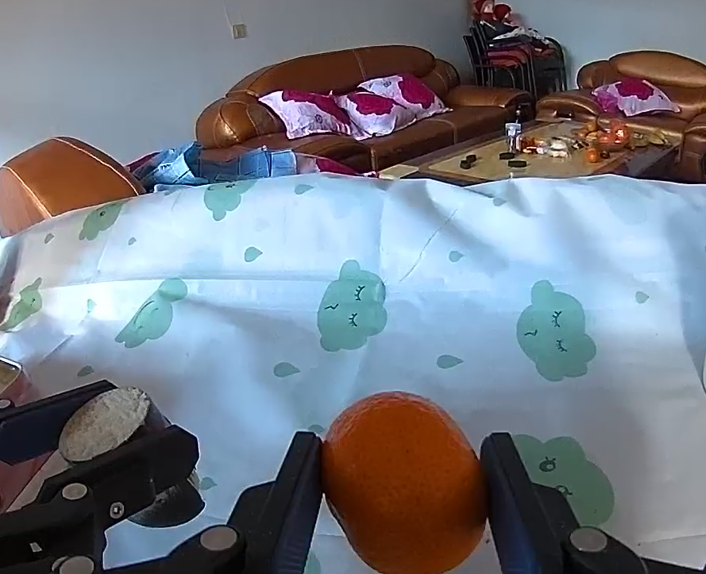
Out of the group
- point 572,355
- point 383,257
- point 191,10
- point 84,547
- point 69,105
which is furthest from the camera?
point 191,10

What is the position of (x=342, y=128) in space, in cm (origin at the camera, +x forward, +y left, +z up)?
(237.8, 6.2, 80.3)

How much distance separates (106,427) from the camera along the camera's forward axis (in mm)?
138

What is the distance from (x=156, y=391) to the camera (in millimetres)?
258

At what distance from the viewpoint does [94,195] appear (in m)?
1.165

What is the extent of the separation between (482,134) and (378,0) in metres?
1.426

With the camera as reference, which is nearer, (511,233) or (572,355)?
(572,355)

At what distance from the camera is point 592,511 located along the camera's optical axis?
0.503ft

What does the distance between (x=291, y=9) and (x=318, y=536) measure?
10.634 feet

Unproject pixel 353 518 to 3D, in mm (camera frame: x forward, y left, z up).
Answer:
(98, 1, -51)

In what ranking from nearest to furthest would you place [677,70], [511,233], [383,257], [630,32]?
[511,233], [383,257], [677,70], [630,32]

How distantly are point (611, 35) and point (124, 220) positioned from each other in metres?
4.113

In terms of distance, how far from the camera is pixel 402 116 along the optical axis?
2.630 meters

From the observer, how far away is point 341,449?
106mm

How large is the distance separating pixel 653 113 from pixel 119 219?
3.233m

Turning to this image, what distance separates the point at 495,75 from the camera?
355.2cm

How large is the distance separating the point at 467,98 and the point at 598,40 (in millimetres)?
1393

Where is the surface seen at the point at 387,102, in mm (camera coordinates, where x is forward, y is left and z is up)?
(2632, -178, 1049)

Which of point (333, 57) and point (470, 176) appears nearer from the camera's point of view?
point (470, 176)

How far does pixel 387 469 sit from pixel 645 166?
75.22 inches

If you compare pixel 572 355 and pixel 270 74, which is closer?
pixel 572 355

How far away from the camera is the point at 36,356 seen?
312 mm

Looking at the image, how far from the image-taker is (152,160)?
1.457 m
